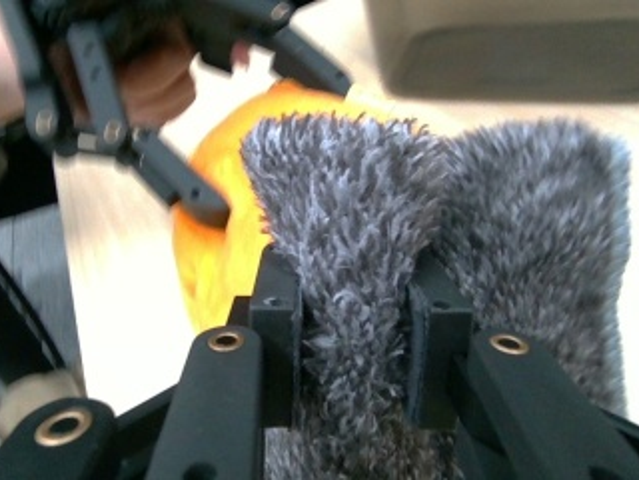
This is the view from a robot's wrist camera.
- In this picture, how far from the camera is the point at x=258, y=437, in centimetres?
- around 5.0 centimeters
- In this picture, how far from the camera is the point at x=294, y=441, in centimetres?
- around 8.0 centimeters
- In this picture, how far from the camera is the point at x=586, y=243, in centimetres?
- around 8.8 centimeters
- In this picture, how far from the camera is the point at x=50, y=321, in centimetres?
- around 115.9 centimeters
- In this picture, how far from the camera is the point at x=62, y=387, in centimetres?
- around 33.5 centimeters
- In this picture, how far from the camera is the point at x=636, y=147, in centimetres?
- around 26.3 centimeters
